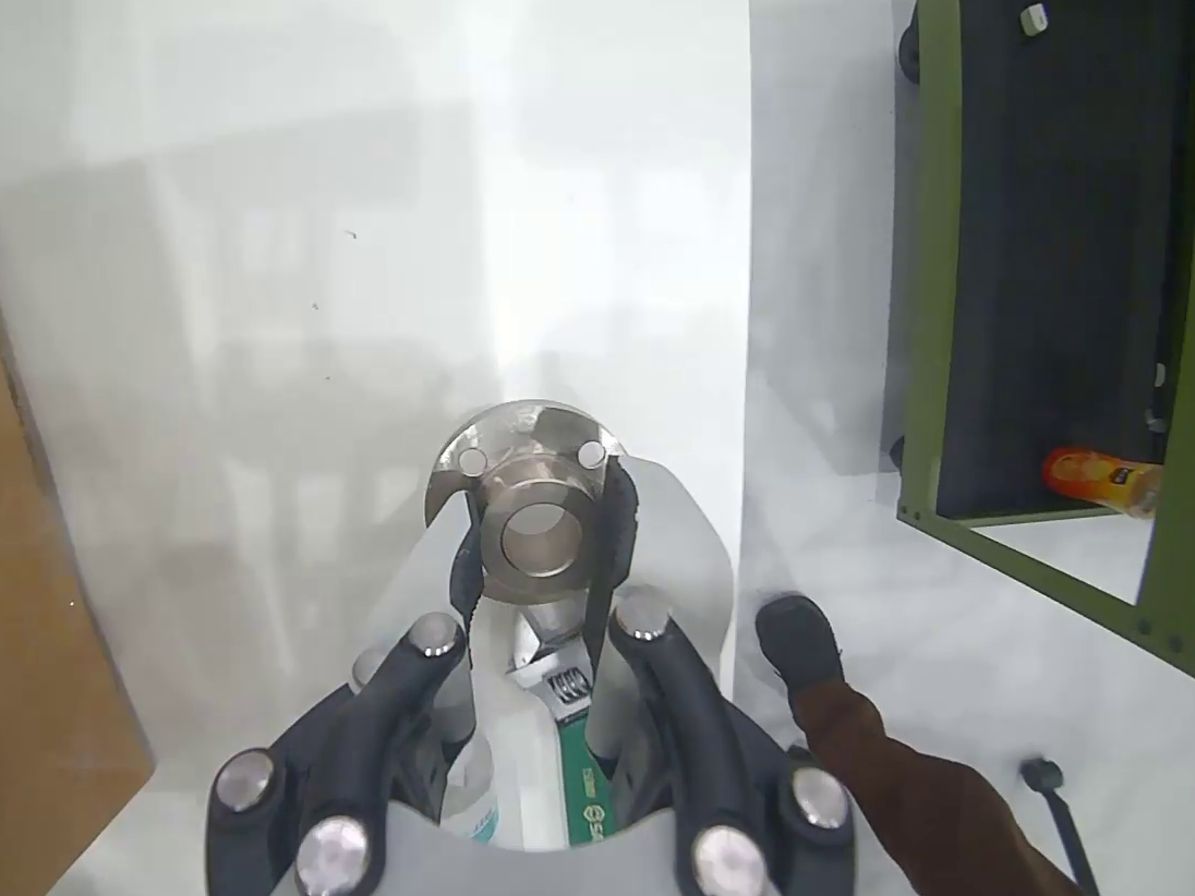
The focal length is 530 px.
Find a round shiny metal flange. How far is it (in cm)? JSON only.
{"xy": [531, 462], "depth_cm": 12.7}
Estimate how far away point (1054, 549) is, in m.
0.75
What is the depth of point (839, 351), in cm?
69.6
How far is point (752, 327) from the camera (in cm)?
69.3
